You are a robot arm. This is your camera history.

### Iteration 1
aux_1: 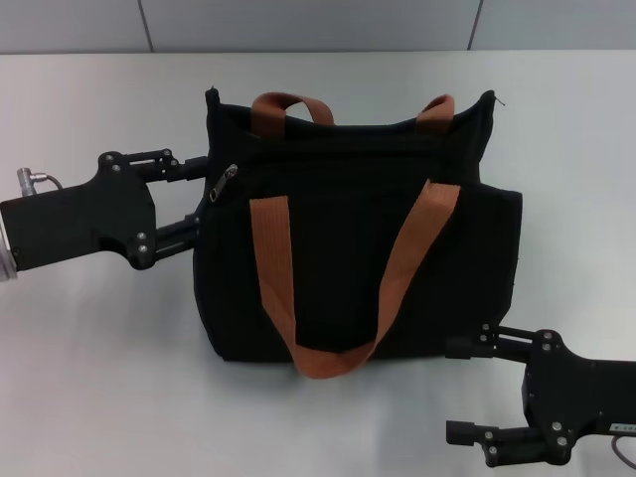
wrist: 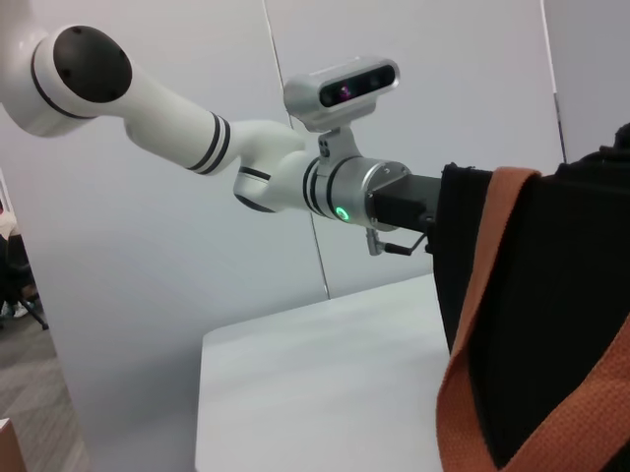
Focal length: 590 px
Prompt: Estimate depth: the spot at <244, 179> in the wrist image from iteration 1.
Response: 630 millimeters


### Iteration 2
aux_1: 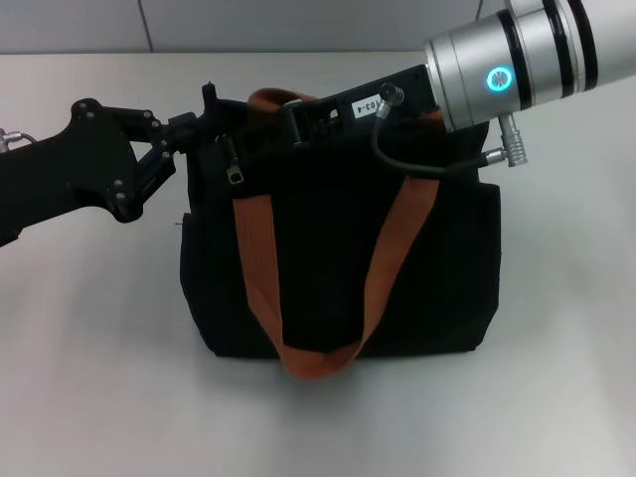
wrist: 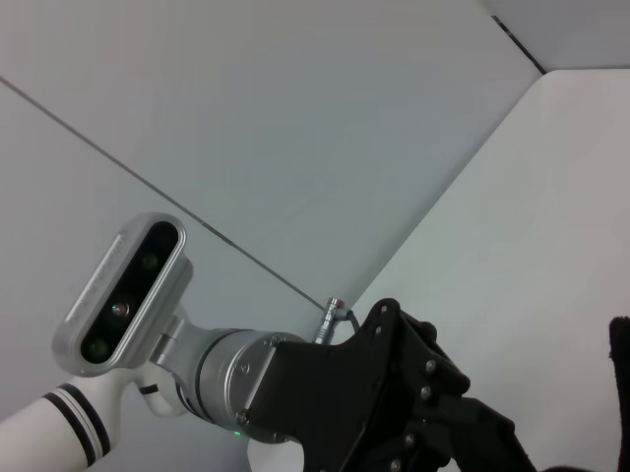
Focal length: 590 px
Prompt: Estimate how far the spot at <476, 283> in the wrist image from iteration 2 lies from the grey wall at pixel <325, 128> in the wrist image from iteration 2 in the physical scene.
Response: 259 millimeters

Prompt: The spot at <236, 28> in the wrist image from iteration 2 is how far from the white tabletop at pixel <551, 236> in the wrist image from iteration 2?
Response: 392 millimeters

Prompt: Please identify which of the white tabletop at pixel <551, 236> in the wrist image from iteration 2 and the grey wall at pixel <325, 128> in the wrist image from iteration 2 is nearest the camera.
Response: the white tabletop

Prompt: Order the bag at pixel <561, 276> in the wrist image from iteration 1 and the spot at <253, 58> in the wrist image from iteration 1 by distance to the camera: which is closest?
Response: the bag at pixel <561, 276> in the wrist image from iteration 1

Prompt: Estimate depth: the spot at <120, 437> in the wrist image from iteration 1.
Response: 888 millimeters

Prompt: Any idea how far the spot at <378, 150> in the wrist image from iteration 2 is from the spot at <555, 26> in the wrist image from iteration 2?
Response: 238 millimeters

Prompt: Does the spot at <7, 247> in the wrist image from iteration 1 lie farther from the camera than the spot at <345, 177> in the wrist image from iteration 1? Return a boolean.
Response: true

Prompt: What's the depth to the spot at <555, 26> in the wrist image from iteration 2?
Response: 663 millimeters

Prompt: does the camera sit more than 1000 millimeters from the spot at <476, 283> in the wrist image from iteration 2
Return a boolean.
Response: false

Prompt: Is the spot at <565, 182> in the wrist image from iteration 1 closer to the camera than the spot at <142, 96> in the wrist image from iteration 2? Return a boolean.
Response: true

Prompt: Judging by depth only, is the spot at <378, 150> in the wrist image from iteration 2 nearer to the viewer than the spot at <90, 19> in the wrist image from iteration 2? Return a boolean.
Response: false

